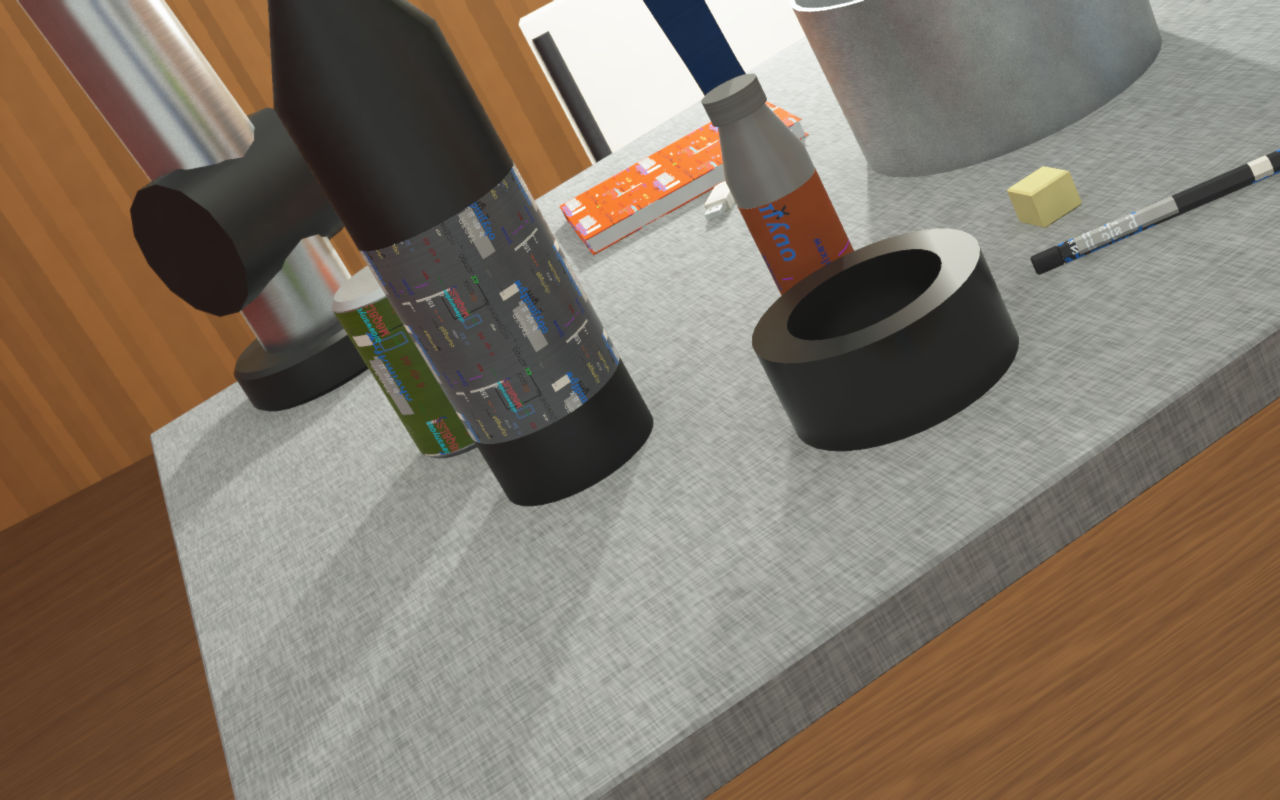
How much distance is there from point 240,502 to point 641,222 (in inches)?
13.37

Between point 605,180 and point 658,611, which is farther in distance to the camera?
point 605,180

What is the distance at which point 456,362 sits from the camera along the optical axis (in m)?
0.79

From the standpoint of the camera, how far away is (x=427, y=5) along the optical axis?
162.82 inches

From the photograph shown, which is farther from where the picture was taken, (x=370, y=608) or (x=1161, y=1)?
(x=1161, y=1)

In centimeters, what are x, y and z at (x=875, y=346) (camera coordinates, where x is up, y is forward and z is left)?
(2.3, 68.7, -10.0)

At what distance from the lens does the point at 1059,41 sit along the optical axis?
91.4 centimetres

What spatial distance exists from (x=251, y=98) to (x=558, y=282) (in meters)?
3.60

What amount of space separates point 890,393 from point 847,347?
0.03m

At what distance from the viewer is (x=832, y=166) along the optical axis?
3.513 ft

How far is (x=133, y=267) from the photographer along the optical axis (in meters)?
4.32

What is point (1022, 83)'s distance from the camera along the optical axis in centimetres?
92.0

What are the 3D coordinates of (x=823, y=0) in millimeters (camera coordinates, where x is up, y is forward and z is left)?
(260, 1051, -119)

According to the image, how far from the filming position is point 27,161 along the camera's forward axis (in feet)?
13.77

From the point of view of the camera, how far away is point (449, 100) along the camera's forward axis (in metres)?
0.76

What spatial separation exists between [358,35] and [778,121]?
20.8 cm

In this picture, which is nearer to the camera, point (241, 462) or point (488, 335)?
point (488, 335)
